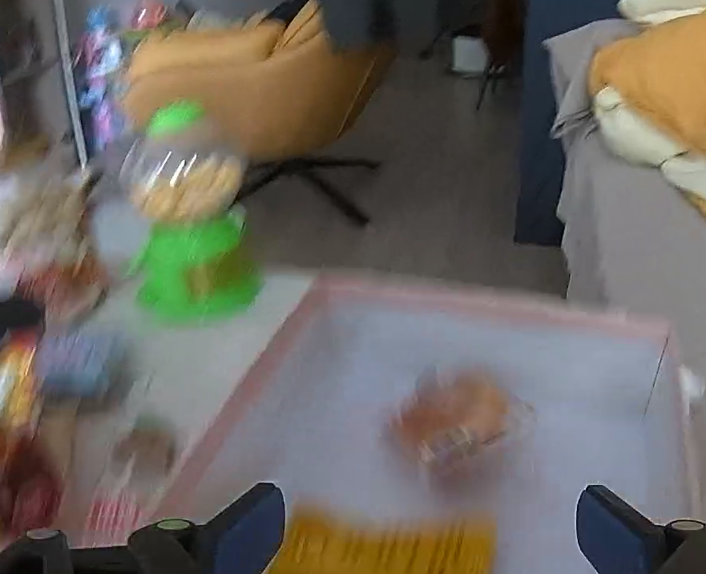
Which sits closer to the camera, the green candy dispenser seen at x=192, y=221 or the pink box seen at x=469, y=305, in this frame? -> It looks like the pink box is nearer.
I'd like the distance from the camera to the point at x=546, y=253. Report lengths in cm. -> Estimated at 159.8 centimeters.
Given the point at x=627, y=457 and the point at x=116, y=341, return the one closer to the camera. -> The point at x=627, y=457 is the nearer one.
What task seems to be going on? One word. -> Packing
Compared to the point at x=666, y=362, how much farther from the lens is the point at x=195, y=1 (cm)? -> About 311.4 centimeters further away.
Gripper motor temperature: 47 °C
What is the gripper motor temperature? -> The gripper motor temperature is 47 °C.
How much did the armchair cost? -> I can't tell the armchair's price from a photo.
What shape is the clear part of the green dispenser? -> It is rounded, like a globe.
